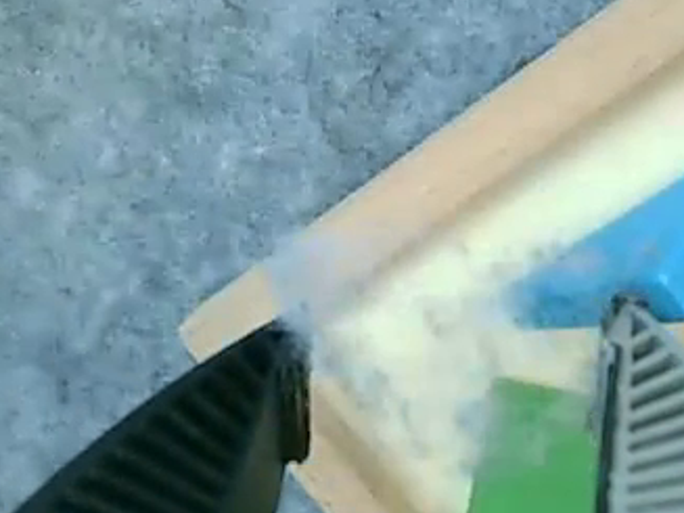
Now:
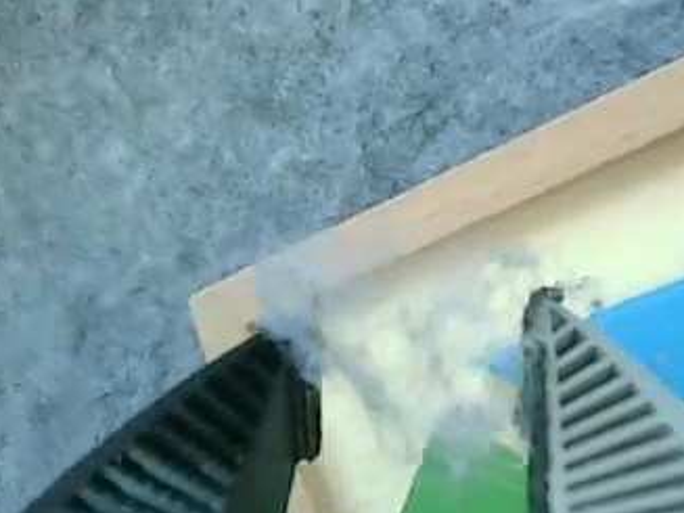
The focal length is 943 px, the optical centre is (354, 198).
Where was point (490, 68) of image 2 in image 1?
[448, 0]
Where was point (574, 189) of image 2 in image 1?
[578, 127]
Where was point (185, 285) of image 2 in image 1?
[163, 310]
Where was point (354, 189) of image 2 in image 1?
[324, 171]
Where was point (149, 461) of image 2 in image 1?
on the gripper
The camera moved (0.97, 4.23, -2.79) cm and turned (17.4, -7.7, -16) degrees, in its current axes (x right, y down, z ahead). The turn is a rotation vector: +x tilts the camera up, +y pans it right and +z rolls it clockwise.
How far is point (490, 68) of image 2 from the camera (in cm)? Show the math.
Same point in image 1: (448, 0)
Lens distortion: small
With the camera's turn undone = (448, 0) rotated by (-17.4, 7.7, 16) degrees = (588, 337)
Parallax in y = 337 - 68 = 269 px
Pixels from centre = 337 - 198 = 139 px
Depth = (focal length · move down - pixels from centre · move ahead) / parallax = (943 · 4.23 - 139 · (-2.79)) / 269 = (3988.89 - (-387.81)) / 269 = 4376.7 / 269 = 16.3 cm
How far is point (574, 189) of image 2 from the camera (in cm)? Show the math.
Same point in image 1: (578, 127)
Lens distortion: small
With the camera's turn undone = (578, 127) rotated by (-17.4, 7.7, 16) degrees = (697, 507)
Parallax in y = 507 - 189 = 318 px
Pixels from centre = 507 - 198 = 309 px
Depth = (focal length · move down - pixels from centre · move ahead) / parallax = (943 · 4.23 - 309 · (-2.79)) / 318 = (3988.89 - (-862.11)) / 318 = 4851 / 318 = 15.3 cm
